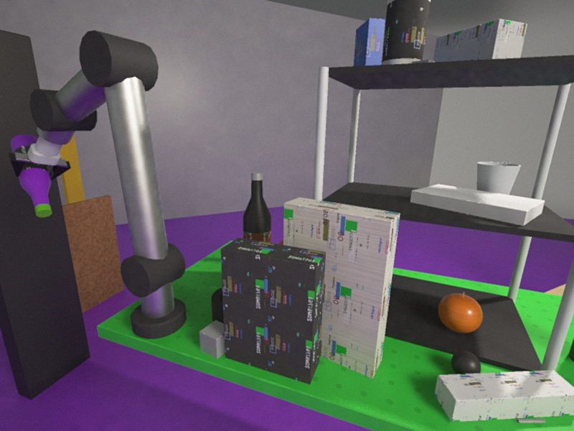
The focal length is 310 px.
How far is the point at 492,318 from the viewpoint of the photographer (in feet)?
2.326

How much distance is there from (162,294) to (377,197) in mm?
507

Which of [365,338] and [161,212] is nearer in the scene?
[365,338]

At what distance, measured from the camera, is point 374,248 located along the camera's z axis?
0.491 meters

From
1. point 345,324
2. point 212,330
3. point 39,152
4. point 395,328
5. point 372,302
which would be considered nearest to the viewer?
point 372,302

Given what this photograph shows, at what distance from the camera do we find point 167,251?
64.4 cm

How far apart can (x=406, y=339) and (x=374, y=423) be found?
205mm

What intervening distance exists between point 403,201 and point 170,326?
0.554 metres

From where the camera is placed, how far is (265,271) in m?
0.507

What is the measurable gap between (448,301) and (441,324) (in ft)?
0.218

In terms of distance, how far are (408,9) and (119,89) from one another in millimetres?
591

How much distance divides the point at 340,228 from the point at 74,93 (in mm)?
555

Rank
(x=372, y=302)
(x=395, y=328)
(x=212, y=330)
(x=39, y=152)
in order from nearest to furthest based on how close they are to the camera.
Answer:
(x=372, y=302)
(x=212, y=330)
(x=395, y=328)
(x=39, y=152)

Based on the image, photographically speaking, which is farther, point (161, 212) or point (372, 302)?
point (161, 212)

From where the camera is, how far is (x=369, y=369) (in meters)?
0.548

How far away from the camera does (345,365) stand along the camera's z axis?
1.879 feet

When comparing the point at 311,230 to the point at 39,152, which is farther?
the point at 39,152

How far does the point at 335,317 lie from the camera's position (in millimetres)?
560

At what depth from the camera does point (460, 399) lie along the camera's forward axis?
0.462m

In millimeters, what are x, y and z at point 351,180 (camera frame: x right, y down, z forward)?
(181, -98, 888)

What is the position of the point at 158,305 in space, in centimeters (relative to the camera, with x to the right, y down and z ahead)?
(-26.1, 18.4, 64.2)

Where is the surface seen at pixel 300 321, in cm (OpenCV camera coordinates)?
(2.3, 17.0, 50.6)

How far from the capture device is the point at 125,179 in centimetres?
57.4
